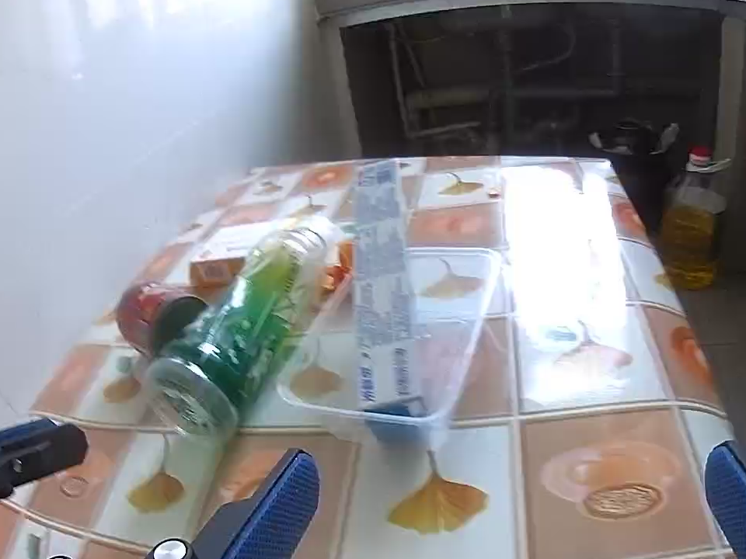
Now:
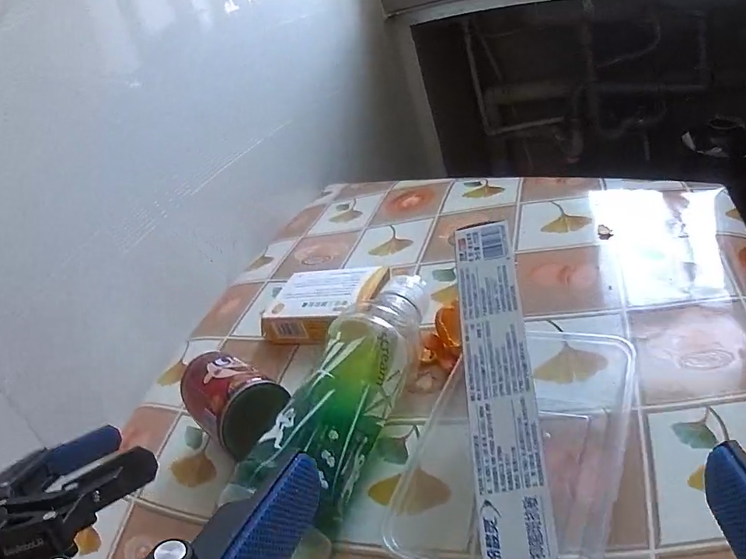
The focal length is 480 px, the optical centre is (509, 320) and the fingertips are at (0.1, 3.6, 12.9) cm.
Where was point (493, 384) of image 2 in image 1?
[375, 268]
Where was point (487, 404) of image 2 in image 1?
[369, 282]
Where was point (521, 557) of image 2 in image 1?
[389, 396]
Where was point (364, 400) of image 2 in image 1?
[273, 302]
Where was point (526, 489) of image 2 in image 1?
[397, 342]
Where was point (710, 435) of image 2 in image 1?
[574, 335]
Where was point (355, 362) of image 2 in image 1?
[267, 274]
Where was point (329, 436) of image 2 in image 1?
[242, 325]
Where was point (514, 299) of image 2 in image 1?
[398, 210]
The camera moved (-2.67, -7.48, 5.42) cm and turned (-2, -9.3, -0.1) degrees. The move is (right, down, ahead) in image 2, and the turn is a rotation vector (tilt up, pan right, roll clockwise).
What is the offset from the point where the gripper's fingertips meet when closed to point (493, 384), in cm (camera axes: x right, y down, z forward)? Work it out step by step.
Same point in image 1: (375, 268)
Lens distortion: small
With the camera's turn undone = (375, 268) rotated by (2, 9.3, 0.1) degrees = (456, 253)
Shift in y = 253 - 384 = -131 px
Pixels from centre = 253 - 320 = -67 px
Depth = (focal length * move down - pixels from centre * move ahead) / shift = (480 * (-7.48) - (-67) * 5.42) / (-131) = (-3590.4 - (-363.14)) / (-131) = -3227.26 / (-131) = 24.6 cm
Right of the camera = (x - centre x) * depth / focal length = (493 - 509) * 24.6 / 480 = -0.8 cm
Down from the camera = (y - centre y) * depth / focal length = (384 - 320) * 24.6 / 480 = 3.3 cm
From the fingertips = (right, down, depth) - fingertips = (-0.8, 3.3, 24.6) - (0.1, 3.6, 12.9) = (-0.9, -0.3, 11.7) cm
Between the fingers? no
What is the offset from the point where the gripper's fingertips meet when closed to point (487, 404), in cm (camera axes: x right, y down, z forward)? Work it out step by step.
Same point in image 1: (369, 282)
Lens distortion: small
With the camera's turn undone = (369, 282) rotated by (2, 9.3, 0.1) degrees = (450, 266)
Shift in y = 266 - 404 = -138 px
Pixels from centre = 266 - 320 = -54 px
Depth = (focal length * move down - pixels from centre * move ahead) / shift = (480 * (-7.48) - (-54) * 5.42) / (-138) = (-3590.4 - (-292.68)) / (-138) = -3297.72 / (-138) = 23.9 cm
Right of the camera = (x - centre x) * depth / focal length = (487 - 509) * 23.9 / 480 = -1.1 cm
Down from the camera = (y - centre y) * depth / focal length = (404 - 320) * 23.9 / 480 = 4.2 cm
From the fingertips = (right, down, depth) - fingertips = (-1.1, 4.2, 23.9) - (0.1, 3.6, 12.9) = (-1.2, 0.6, 11.0) cm
Between the fingers? no
